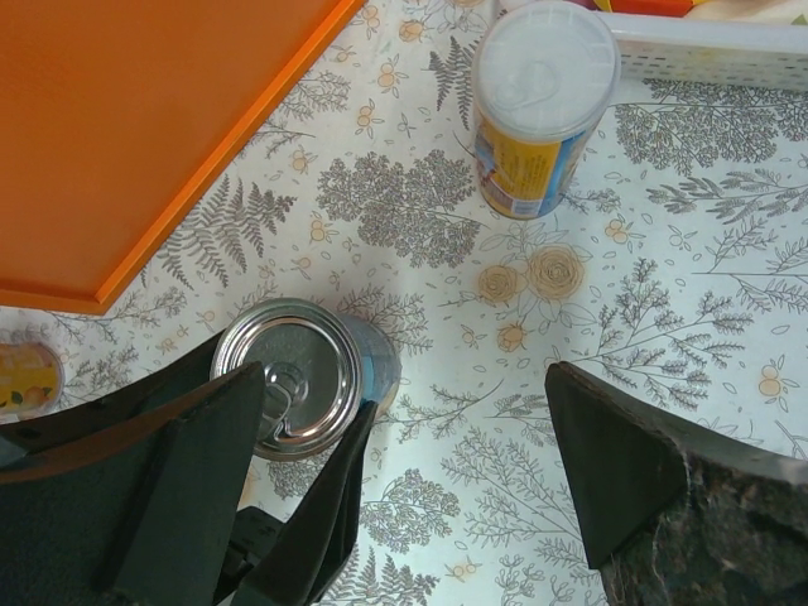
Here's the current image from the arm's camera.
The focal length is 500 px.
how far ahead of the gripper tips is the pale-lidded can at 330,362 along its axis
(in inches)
2.3 in

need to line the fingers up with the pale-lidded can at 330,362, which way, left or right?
Left

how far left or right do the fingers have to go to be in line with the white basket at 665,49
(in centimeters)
Right: 14.6 cm

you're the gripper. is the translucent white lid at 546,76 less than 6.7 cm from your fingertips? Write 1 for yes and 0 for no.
0

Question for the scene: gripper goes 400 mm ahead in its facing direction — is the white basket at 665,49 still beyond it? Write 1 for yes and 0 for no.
0

